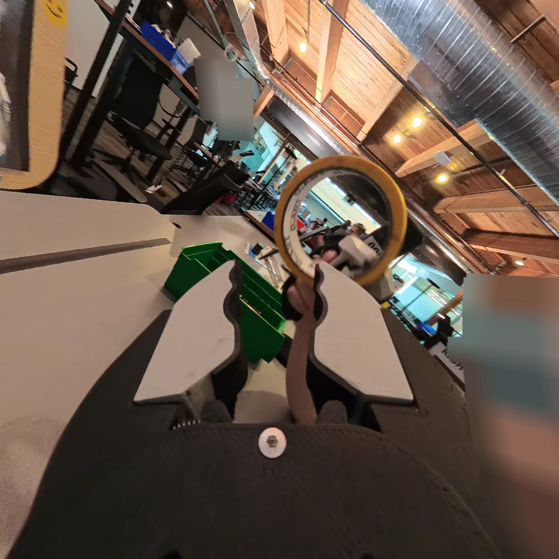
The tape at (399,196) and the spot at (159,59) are 242 cm apart.
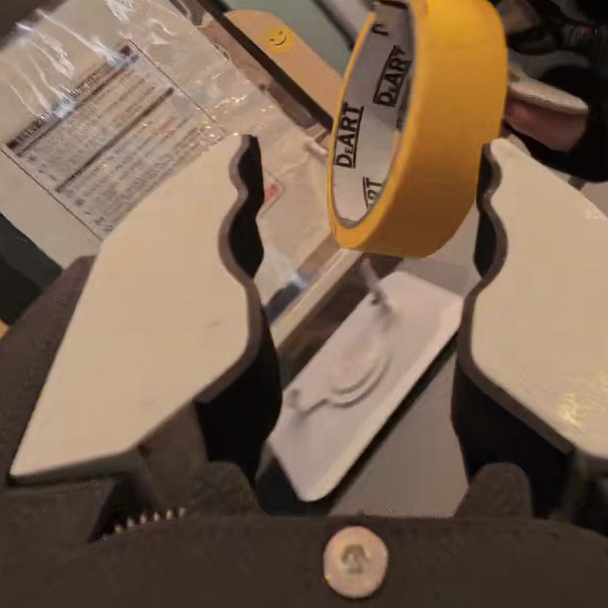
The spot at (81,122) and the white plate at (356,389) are 34 cm apart.
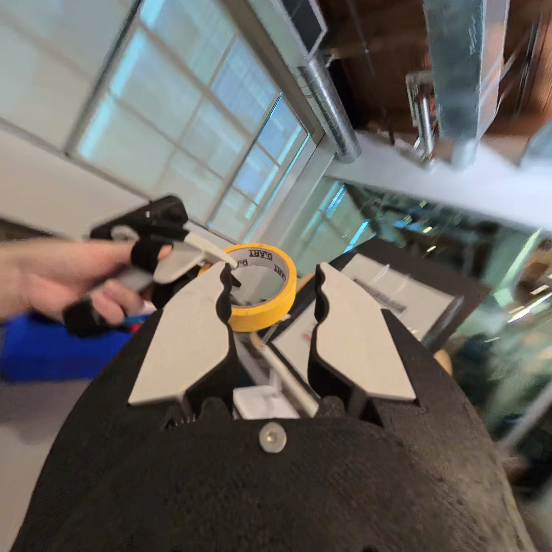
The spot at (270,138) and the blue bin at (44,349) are 357 cm apart.
